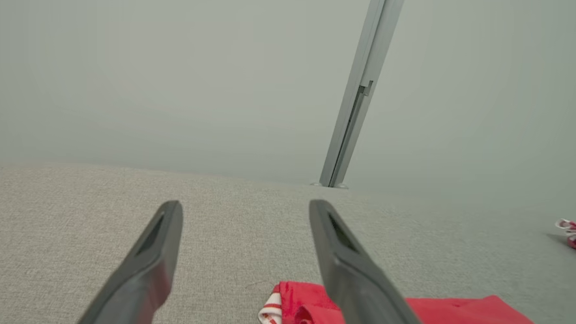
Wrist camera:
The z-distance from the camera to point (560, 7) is 76.1cm.
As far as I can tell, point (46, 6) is 57.8cm from the camera.
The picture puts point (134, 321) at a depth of 6.2cm.
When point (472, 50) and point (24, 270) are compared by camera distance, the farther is point (472, 50).
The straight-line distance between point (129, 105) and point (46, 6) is 23.3cm.
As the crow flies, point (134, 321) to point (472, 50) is 88.5cm.
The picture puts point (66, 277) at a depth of 23.3cm.
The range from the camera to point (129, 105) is 68.1cm.
